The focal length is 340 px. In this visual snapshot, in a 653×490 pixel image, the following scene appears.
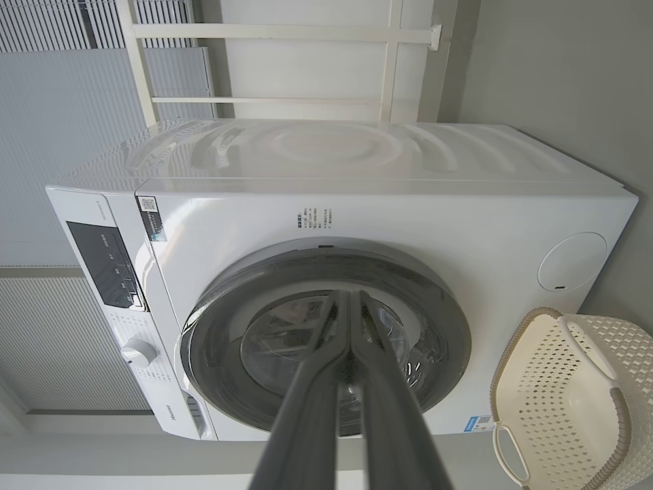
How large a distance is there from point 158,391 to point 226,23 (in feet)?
3.385

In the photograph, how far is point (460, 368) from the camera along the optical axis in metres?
0.526

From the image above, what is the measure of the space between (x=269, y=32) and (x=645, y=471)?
1185mm

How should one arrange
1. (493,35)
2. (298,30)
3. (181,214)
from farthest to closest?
(298,30) → (493,35) → (181,214)

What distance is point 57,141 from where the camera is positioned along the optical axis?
3.961 feet

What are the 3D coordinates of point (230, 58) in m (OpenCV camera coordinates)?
(-0.311, -0.605, 1.075)

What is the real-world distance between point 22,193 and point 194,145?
48.81 inches

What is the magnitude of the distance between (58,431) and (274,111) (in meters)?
2.265

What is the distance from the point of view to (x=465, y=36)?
92.1 centimetres

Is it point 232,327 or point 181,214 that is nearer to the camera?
point 181,214

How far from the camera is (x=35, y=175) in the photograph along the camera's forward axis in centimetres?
127.0

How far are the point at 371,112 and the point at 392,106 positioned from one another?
0.252 ft

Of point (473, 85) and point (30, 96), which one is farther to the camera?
point (30, 96)

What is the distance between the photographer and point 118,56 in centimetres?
106.8

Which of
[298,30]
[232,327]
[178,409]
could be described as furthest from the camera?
[298,30]

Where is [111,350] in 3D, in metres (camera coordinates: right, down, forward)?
(-1.106, 0.544, 1.732)

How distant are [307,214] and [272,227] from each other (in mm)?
50

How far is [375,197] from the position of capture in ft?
1.345

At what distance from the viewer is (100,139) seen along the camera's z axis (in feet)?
3.949

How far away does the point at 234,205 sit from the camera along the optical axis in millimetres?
416

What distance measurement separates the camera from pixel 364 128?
664 mm

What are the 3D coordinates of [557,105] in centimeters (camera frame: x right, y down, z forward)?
(43.2, -26.2, 58.9)

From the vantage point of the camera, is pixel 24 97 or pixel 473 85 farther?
pixel 24 97
